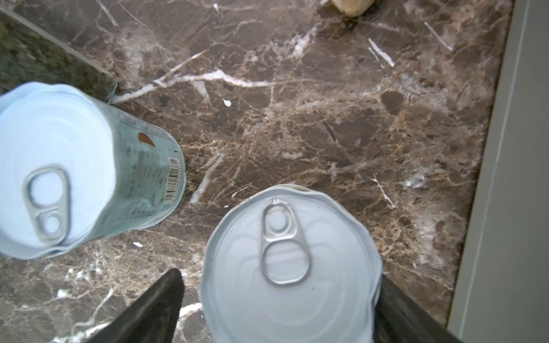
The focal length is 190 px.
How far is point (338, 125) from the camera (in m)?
0.141
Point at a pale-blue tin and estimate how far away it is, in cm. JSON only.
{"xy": [59, 166], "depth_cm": 8.7}
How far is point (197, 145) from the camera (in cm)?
14.6
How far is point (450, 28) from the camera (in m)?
0.140
